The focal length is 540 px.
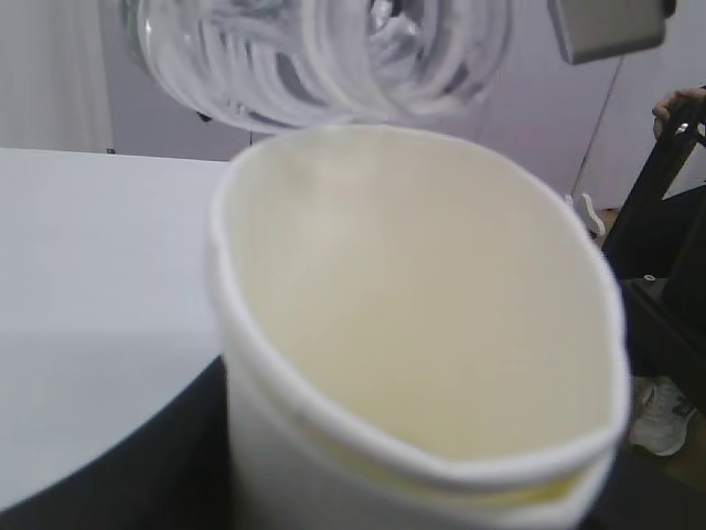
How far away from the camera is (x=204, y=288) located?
1.155ft

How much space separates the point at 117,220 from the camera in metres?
0.41

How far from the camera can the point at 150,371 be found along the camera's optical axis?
0.947 ft

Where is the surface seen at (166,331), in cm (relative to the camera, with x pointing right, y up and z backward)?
(-10.8, -4.9, -31.5)

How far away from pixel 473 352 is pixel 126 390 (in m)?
0.22

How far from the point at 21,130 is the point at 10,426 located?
102.4 cm

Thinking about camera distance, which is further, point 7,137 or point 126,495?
point 7,137

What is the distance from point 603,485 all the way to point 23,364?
0.965 feet

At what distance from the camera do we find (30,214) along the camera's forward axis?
1.305 feet

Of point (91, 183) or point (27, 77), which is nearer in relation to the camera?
point (91, 183)

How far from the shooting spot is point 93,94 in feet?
4.28

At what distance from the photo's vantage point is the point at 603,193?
2.00 meters

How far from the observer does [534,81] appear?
1.69m

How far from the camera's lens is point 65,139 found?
123.5 cm

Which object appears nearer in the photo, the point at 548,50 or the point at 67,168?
the point at 67,168

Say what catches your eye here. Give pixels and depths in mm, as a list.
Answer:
- light shoe (664, 411): 1183 mm

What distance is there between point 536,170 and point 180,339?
1760mm

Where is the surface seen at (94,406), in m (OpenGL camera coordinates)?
(-0.125, -0.078, -0.265)
